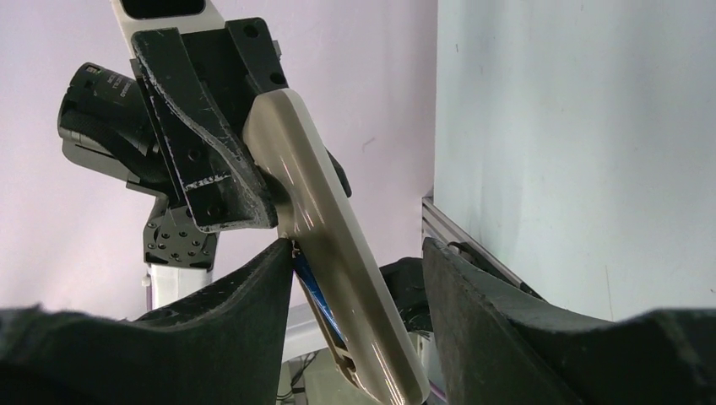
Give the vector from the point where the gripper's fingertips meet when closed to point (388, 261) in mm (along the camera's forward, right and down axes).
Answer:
(660, 62, 110)

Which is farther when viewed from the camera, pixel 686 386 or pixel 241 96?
pixel 241 96

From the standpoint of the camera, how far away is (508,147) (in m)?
0.425

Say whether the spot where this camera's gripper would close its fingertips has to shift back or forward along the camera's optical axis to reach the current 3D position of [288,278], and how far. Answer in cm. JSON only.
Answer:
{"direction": "back", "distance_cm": 1.9}

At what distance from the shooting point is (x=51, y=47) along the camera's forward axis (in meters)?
0.592

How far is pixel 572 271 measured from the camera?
1.094 feet

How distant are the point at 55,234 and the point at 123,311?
0.658ft

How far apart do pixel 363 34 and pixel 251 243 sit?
46.3 centimetres

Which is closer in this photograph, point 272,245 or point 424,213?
point 272,245

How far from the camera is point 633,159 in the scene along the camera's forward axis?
26.1 cm

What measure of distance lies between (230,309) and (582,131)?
330mm

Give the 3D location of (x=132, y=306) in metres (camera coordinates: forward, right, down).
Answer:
(0.751, -0.476, 0.214)

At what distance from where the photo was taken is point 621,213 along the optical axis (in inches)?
10.86

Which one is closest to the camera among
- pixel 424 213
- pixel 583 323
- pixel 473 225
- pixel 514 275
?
pixel 583 323

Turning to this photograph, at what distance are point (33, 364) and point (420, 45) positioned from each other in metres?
0.731

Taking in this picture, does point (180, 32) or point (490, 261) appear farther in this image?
point (490, 261)

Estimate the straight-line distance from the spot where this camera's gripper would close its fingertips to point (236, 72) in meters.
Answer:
0.121

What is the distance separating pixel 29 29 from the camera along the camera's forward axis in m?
0.580

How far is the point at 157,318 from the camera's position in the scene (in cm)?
7.0

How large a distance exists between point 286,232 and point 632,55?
276mm

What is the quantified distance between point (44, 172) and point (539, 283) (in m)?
0.817

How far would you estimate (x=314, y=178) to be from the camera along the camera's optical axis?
12.9 centimetres

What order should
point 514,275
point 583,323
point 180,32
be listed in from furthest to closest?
point 514,275, point 180,32, point 583,323

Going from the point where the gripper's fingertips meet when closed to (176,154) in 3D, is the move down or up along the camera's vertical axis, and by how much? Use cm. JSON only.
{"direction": "up", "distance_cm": 4.2}

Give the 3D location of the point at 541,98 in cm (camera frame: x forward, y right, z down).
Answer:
(36.0, 18.0, -10.6)

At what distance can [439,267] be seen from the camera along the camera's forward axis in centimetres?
12.0

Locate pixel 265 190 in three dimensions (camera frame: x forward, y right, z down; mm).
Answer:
(130, -34, -5)
